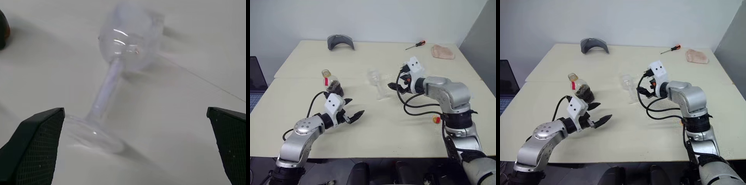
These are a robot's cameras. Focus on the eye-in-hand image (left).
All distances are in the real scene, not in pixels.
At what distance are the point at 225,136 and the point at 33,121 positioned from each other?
76mm

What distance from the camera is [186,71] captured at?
0.262m

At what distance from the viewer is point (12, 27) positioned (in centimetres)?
33.1

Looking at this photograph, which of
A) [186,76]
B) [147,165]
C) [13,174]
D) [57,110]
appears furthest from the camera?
[186,76]

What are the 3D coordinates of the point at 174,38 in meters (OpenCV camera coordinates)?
(0.068, -0.071, 0.288)

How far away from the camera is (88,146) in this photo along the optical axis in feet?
0.716

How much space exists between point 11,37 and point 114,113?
211 mm

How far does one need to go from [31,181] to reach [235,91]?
23.6 cm

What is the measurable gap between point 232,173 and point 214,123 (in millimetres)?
23

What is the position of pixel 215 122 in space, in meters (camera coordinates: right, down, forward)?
(0.042, 0.013, 0.098)

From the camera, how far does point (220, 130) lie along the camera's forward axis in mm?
94

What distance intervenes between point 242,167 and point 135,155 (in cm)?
13.7

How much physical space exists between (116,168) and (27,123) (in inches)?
5.56

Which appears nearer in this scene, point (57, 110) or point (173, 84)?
point (57, 110)

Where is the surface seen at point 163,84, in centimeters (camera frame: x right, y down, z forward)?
(4.7, -0.9, 25.2)

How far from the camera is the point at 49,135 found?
8.0cm

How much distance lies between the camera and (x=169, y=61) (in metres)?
0.270

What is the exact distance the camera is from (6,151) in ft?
0.204

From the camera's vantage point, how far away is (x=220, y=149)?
0.305ft

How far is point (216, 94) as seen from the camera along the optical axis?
241mm

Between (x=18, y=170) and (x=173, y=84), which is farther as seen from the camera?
(x=173, y=84)

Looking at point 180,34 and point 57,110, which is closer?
point 57,110

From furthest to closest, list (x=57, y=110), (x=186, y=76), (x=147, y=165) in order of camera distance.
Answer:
(x=186, y=76) → (x=147, y=165) → (x=57, y=110)
